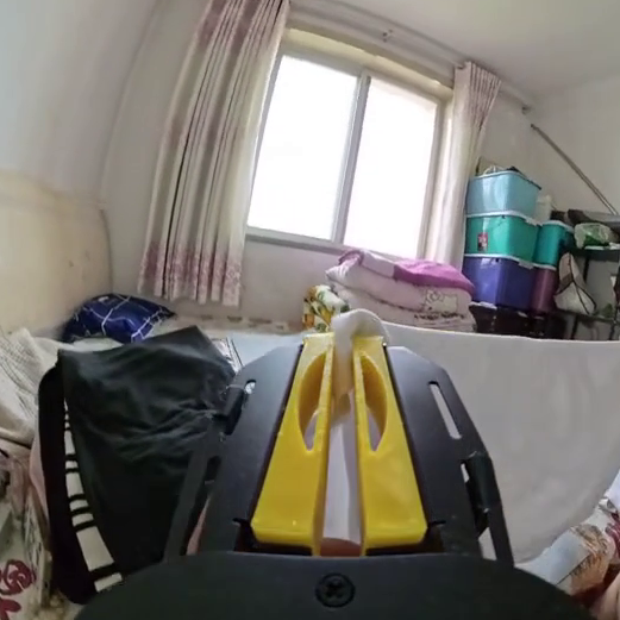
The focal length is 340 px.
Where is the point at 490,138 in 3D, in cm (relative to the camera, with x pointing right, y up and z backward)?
(251.8, 250.1, -400.6)

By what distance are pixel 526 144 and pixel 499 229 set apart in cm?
217.6

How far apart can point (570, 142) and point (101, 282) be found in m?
6.275

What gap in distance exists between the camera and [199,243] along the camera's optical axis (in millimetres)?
3280

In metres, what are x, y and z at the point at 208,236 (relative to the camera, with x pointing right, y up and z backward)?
(-1.025, 0.745, -3.282)

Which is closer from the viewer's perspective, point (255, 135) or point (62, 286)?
point (62, 286)

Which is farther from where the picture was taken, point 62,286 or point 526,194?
point 526,194

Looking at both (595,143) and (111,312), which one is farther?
(595,143)

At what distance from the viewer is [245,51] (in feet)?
10.250

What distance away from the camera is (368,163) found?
406.6 centimetres

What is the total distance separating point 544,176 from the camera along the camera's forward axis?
409.2 cm

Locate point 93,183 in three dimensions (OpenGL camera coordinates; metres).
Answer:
(-2.408, 1.402, -3.161)

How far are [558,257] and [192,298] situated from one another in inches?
166.43

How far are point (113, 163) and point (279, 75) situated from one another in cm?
223.6

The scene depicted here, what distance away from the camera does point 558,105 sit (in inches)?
146.85

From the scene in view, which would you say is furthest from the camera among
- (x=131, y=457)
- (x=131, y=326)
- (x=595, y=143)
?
(x=595, y=143)

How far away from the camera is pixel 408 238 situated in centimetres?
427.2

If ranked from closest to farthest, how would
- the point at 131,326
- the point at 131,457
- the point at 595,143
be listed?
the point at 131,457
the point at 131,326
the point at 595,143

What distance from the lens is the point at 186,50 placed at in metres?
3.151

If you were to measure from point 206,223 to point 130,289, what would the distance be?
1.087m

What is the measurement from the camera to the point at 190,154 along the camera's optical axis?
319.3 cm

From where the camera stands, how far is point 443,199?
13.196ft

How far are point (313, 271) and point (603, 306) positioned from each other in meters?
3.438
